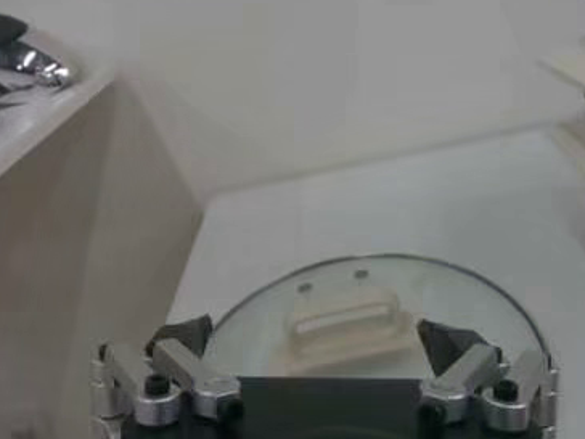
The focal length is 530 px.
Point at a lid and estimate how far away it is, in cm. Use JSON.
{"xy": [323, 324], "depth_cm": 39.4}
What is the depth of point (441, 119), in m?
0.692
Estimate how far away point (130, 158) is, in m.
0.728
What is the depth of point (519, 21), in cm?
63.6
